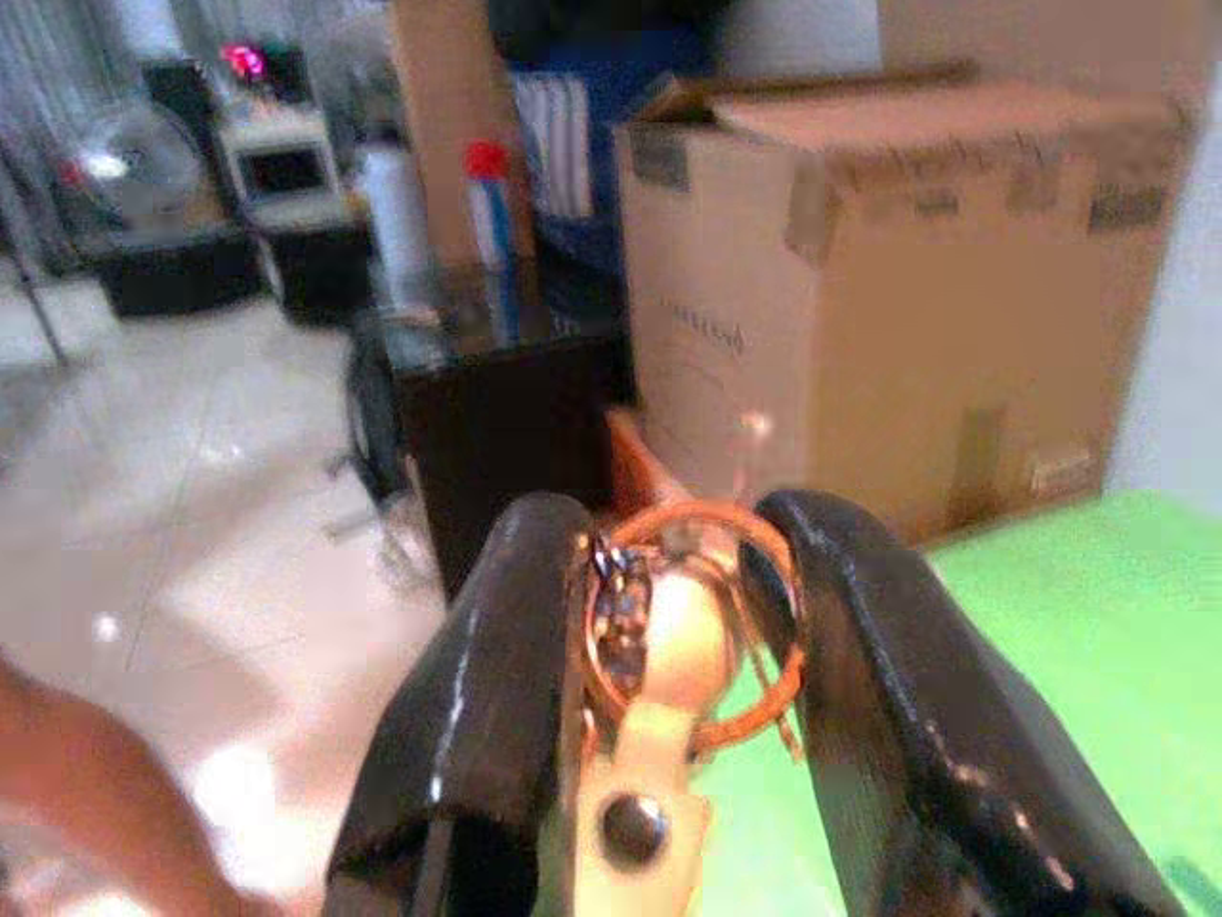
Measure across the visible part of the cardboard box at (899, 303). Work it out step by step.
True size ≈ 45.4 cm
Edge pixels: (630, 276), (1141, 328)
Size in the image = √((1141 - 630)² + (328 - 276)²) = 514 px
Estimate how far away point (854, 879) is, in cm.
7.1
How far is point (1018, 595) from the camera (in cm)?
56.9
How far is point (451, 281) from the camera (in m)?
1.11
